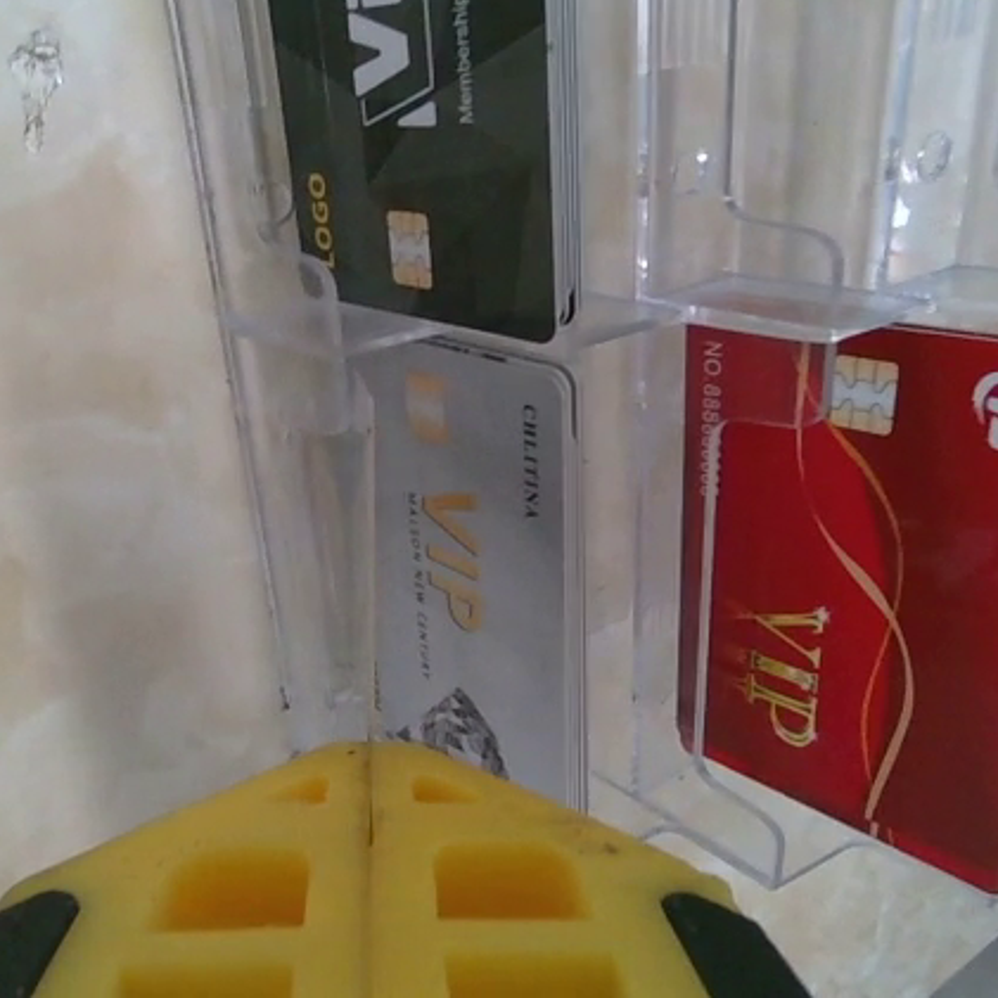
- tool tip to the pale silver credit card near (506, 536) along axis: 5.3 centimetres
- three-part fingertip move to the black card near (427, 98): right: 0.8 centimetres, up: 5.9 centimetres, forward: 6.2 centimetres
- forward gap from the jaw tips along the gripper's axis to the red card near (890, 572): 4.5 centimetres
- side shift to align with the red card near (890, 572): right: 7.6 centimetres
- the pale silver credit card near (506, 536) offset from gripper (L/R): right: 2.1 centimetres
